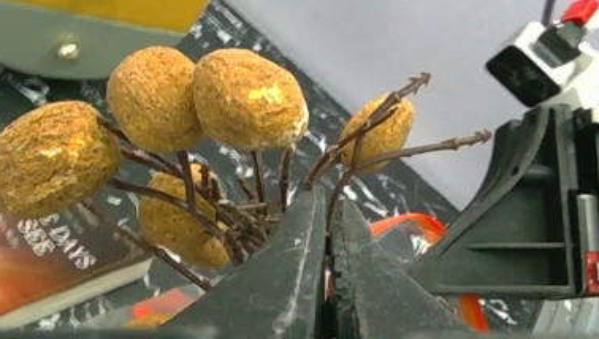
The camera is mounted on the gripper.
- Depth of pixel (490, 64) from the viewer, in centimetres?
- 40.4 centimetres
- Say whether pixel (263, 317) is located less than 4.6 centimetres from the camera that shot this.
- no
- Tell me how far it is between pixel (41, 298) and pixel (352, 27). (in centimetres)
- 57.6 centimetres
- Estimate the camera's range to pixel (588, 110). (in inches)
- 13.5 inches
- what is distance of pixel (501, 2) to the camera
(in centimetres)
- 81.5 centimetres
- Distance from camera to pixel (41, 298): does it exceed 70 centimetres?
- no
